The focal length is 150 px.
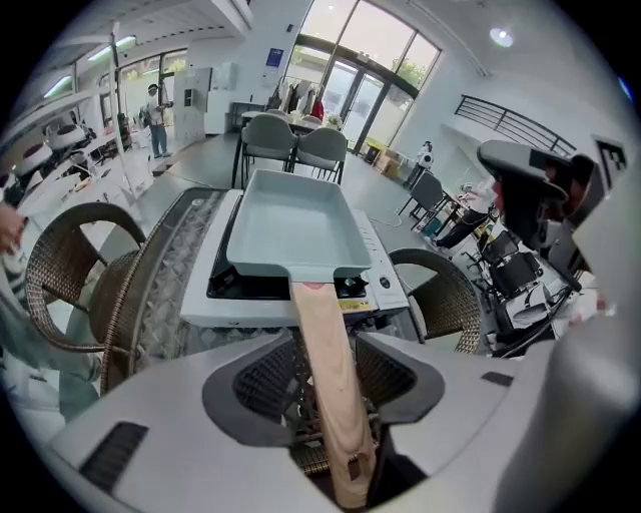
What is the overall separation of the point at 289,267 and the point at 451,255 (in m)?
3.08

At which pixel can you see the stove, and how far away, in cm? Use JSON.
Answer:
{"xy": [215, 302], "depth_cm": 14.9}

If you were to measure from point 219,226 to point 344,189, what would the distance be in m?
2.27

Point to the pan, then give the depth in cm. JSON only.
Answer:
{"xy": [291, 225], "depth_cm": 24.2}

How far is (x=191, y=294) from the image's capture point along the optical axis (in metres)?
0.14

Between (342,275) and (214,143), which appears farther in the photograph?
(214,143)

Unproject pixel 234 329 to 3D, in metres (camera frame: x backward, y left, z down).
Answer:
(-0.216, 0.145, 0.118)

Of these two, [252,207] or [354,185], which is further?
[354,185]

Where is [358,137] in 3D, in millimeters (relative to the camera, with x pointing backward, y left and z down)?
(-3765, -1068, -3622)

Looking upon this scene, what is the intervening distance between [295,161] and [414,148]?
4.55 metres

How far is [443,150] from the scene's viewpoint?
11.637 feet

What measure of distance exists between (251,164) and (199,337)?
2.39m

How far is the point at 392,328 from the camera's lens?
0.30 meters

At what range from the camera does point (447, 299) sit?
1.819 ft

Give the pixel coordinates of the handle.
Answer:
(326, 342)

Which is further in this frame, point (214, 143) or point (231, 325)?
point (214, 143)

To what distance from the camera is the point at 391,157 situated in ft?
11.85

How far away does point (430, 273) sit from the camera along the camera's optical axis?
167.5cm

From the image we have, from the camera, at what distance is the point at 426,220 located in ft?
6.84

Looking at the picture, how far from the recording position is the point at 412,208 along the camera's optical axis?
8.898ft
